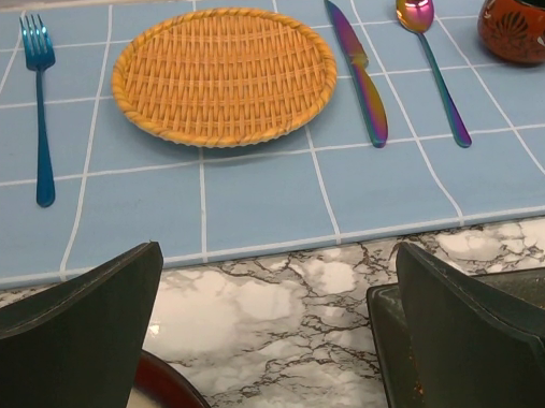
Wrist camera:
Which direction, right or left, would the fork at column 39, row 51 travel in this view if relocated farther from the gripper on the same side?
left
After spinning the image half a turn, is the fork at column 39, row 51 on the left-hand side?
no
